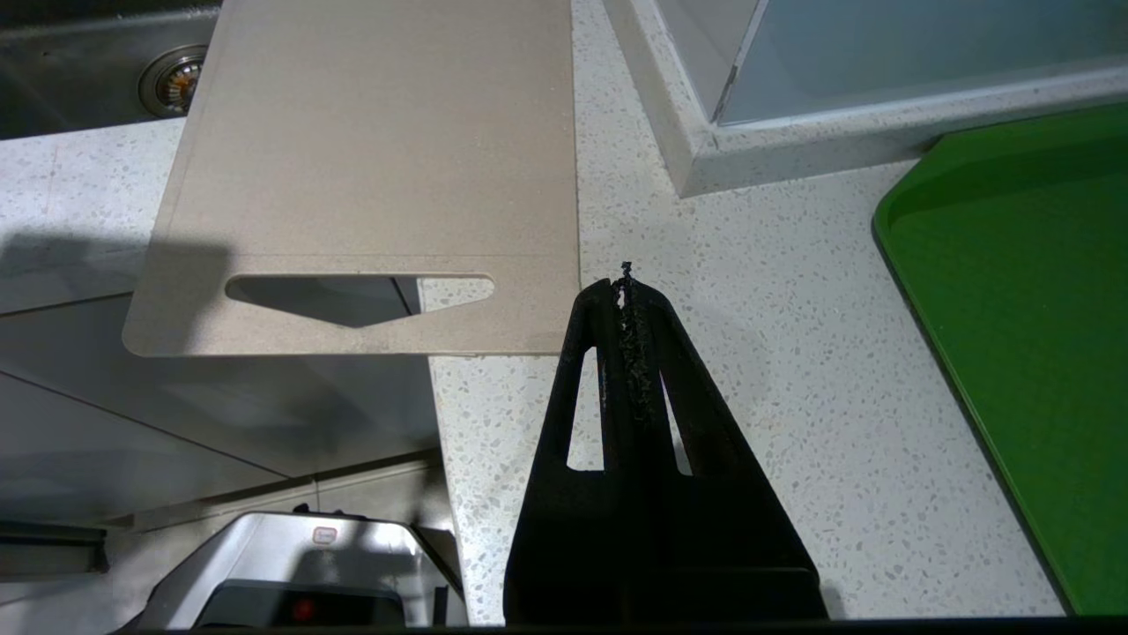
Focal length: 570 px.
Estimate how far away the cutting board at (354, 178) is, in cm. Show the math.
Real size ≈ 25.0 cm
Edge pixels: (169, 178), (575, 178)
Size in pixels = 575 − 169 = 406 px
Depth = focal length × real size ÷ size in pixels = 570 × 25.0 ÷ 406 = 35.1 cm
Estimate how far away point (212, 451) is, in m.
0.749
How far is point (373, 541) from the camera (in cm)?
85.1
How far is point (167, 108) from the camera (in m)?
0.620
